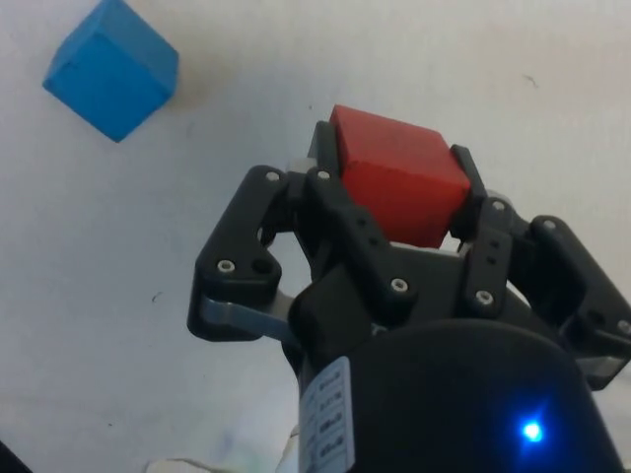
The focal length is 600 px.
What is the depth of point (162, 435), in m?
0.664
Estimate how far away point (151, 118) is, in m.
0.394
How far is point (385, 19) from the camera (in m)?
0.363
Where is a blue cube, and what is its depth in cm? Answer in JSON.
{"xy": [112, 71], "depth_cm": 31.6}
